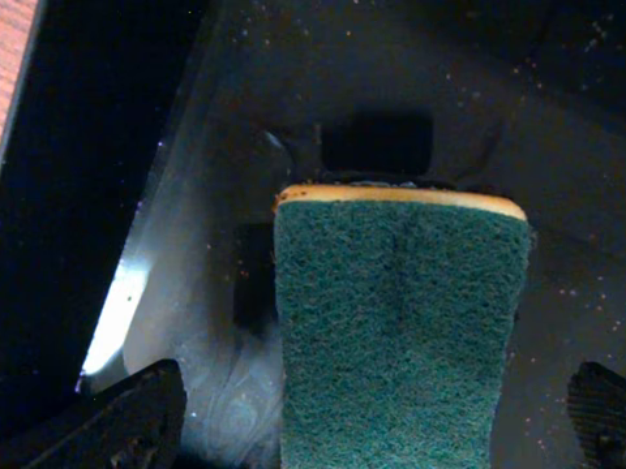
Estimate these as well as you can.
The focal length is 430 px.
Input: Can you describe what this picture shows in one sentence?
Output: A green scouring sponge with a thin yellowish layer along one edge sits on a dark, speckled surface, with black gripper fingers visible at the lower left and right.
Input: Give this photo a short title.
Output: Green scouring sponge on dark surface
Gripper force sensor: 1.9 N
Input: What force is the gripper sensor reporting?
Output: The gripper force sensor reads 1.9 N.
Input: Along the approach axis, how far is the green scouring sponge at pixel <401, 340> ahead of the jaws? I need it in mm. Roughly is fine. Return JSON.
Output: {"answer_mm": 8}
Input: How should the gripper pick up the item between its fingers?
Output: Close gently on its two long sides, since it looks soft and could be squashed.
